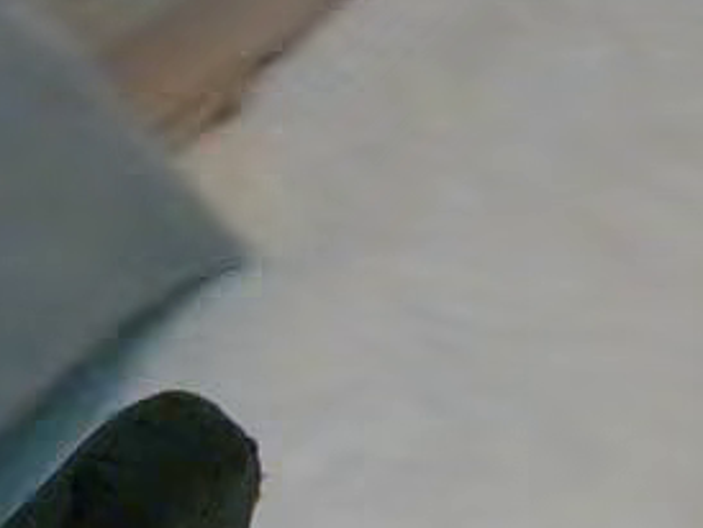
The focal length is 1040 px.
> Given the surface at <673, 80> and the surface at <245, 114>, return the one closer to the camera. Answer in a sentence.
I'd say the surface at <673, 80>.
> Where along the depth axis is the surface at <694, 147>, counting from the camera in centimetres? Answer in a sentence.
It's 53.4 centimeters away.
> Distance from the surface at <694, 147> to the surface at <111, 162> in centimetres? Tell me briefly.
Best guess: 28.8 centimeters.
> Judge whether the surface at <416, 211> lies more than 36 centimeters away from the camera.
Yes
